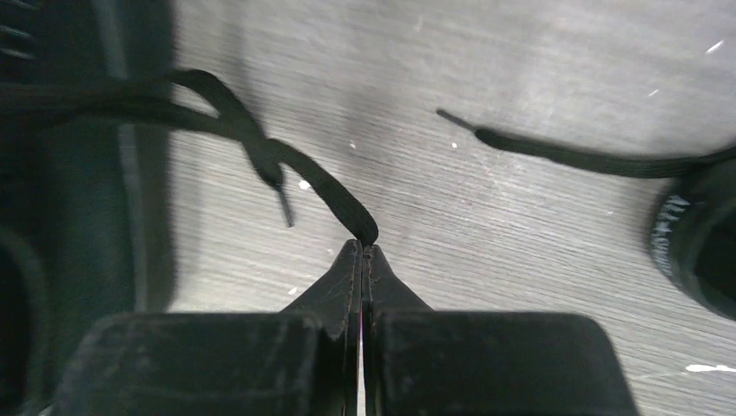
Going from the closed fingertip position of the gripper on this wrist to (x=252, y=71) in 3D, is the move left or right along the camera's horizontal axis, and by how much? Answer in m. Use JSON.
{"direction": "left", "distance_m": 0.048}

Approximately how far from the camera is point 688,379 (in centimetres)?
20.2

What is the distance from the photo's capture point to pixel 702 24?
141mm

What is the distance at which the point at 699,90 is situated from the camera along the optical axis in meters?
0.149

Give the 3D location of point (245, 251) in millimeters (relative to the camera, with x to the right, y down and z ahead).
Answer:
(-65, 22, 195)

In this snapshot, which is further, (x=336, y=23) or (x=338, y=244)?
(x=338, y=244)

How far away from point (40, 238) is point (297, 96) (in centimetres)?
11.3

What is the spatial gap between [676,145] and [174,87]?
217mm

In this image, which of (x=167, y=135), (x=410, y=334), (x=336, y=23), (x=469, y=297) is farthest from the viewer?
(x=469, y=297)

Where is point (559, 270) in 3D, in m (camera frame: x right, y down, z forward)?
(0.093, 0.030, 0.184)

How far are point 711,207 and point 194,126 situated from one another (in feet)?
0.706

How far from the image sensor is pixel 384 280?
101mm

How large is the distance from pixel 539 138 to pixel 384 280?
0.343 feet

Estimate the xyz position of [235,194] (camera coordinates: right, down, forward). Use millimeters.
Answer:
(-66, -7, 183)

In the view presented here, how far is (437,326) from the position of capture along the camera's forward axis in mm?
34

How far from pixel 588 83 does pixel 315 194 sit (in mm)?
127

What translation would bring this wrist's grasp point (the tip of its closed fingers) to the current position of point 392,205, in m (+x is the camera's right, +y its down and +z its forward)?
(0.014, -0.019, 0.029)

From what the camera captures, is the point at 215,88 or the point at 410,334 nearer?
the point at 410,334

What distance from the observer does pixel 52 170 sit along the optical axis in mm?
138

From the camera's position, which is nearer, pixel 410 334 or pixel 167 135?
pixel 410 334

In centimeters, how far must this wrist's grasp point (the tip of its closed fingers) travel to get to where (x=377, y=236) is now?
3.3

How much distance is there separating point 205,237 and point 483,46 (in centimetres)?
16.0

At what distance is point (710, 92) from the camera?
149 mm

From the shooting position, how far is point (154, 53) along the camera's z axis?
151mm

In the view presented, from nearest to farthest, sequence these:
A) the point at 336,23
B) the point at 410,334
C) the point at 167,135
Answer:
1. the point at 410,334
2. the point at 336,23
3. the point at 167,135

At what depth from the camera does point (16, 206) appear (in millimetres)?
132

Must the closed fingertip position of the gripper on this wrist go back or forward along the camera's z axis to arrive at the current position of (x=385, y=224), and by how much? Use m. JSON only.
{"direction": "forward", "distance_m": 0.033}
